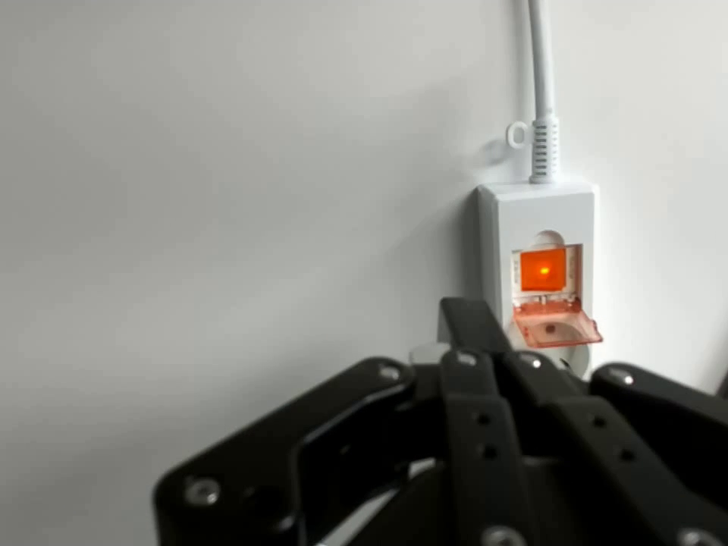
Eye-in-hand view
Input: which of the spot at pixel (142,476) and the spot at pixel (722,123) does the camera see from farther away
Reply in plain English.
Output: The spot at pixel (142,476) is more distant.
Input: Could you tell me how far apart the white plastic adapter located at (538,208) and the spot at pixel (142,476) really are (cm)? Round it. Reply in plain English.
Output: They're about 29 cm apart.
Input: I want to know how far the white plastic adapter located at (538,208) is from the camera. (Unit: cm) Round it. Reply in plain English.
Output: It's about 26 cm away.
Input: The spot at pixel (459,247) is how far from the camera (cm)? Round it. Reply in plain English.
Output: Depth: 31 cm.
